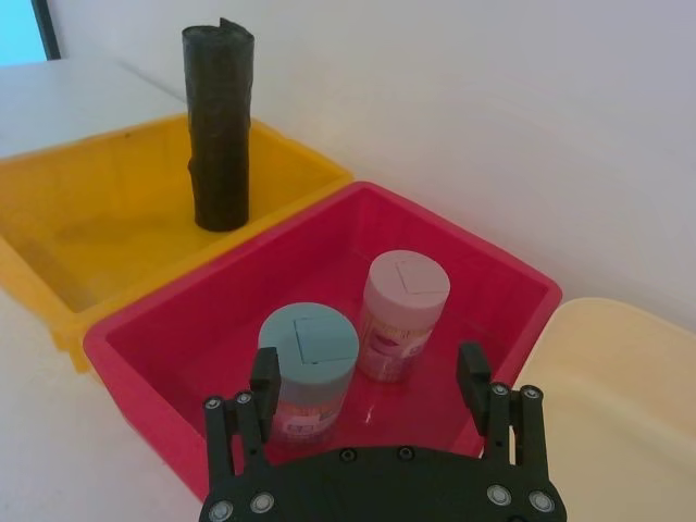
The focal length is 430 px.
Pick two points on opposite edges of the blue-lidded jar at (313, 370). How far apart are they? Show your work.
Actual size ≈ 6.8 cm
Edge pixels: (300, 303), (325, 430)
Apparent size = √((325 − 300)² + (430 − 303)²) = 129 px
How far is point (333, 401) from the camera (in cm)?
20.7
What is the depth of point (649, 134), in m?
0.271
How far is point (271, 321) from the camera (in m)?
0.208
